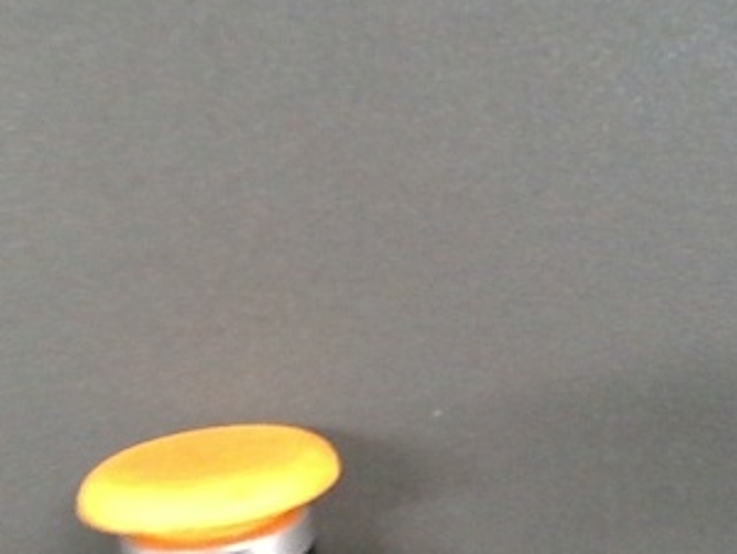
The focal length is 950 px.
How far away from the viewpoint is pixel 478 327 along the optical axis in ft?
0.521

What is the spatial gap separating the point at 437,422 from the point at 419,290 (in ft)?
0.074

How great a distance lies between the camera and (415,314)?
0.521 ft

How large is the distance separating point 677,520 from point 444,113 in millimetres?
79

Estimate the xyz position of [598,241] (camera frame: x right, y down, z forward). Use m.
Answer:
(0.038, -0.005, 0.159)

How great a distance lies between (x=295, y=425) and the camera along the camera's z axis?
159 mm

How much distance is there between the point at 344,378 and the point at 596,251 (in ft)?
0.153

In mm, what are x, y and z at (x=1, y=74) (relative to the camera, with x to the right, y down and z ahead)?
(-60, -33, 156)

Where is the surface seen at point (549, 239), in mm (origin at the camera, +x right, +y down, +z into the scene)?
(30, -6, 159)

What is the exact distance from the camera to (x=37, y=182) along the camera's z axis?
0.157 metres

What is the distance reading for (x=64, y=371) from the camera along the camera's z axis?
0.158 m

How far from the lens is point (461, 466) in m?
0.160

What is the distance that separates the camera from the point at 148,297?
6.22 inches

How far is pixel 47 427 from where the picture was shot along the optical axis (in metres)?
0.158

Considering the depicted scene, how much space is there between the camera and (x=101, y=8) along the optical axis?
0.513 feet

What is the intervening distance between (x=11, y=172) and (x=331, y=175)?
53mm

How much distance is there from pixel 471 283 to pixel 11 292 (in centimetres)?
7.7

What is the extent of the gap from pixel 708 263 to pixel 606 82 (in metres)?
0.034
